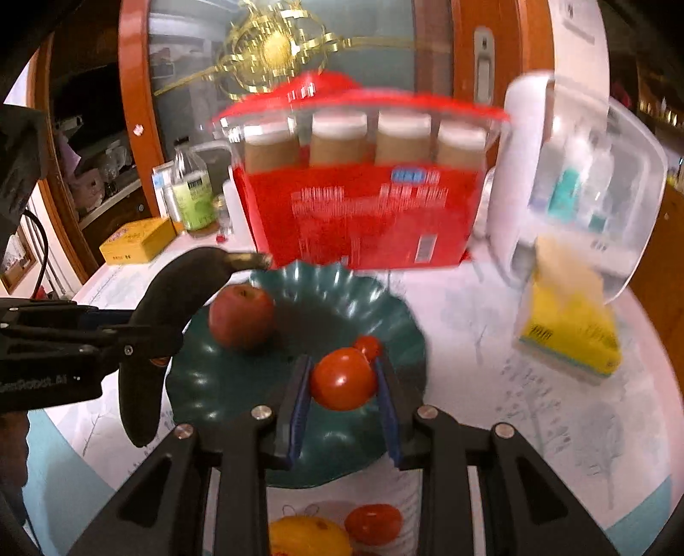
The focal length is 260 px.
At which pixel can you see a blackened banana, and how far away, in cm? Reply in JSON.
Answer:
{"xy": [171, 308], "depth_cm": 11.9}

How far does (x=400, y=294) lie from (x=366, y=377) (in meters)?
0.209

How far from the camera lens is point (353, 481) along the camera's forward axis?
0.157m

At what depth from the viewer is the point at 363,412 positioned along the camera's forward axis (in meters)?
0.195

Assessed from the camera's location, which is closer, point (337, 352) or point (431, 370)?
point (337, 352)

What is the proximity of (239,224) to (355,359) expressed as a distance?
36.4 centimetres

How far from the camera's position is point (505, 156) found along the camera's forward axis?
25.6 cm

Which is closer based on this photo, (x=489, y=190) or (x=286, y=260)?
(x=286, y=260)

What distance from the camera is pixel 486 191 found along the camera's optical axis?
1.316ft

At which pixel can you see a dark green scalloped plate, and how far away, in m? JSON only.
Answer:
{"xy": [385, 312], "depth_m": 0.263}

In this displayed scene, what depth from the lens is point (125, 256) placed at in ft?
1.274

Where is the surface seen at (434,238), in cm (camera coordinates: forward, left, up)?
(29.6, -10.9, 6.7)

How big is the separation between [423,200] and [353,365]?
0.211m

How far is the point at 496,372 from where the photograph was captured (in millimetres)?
216

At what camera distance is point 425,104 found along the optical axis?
0.666 ft

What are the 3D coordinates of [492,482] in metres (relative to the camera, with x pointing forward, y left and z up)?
(0.052, -0.043, -0.055)

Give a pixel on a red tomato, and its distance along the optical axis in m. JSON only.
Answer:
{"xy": [342, 379], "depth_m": 0.105}

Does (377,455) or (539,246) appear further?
(539,246)

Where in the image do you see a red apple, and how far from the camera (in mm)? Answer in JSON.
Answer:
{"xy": [242, 319], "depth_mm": 212}

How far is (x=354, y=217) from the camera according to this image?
271 millimetres

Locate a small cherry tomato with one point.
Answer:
(369,347)

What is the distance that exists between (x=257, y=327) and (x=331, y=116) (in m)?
0.214

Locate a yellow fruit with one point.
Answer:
[308, 537]
